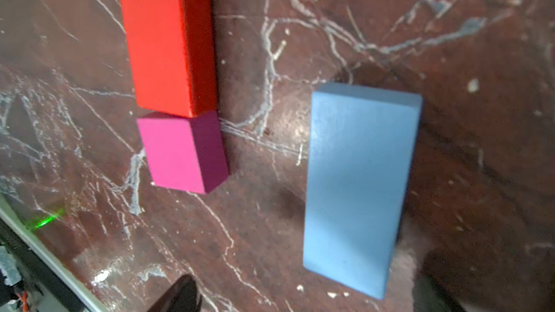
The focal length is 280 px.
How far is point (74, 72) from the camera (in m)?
0.15
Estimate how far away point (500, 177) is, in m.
0.08
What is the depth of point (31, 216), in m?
0.24
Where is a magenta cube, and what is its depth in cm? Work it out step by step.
Position in the image: (180, 153)
Endpoints: (177, 116), (193, 192)
Apparent span = sqrt((193 - 177)^2 + (192 - 116)^2) = 78 px
Physical span: about 3.0 cm
Distance from the camera = focal length * physical span / apparent span = 280 * 3.0 / 78 = 10.8 cm
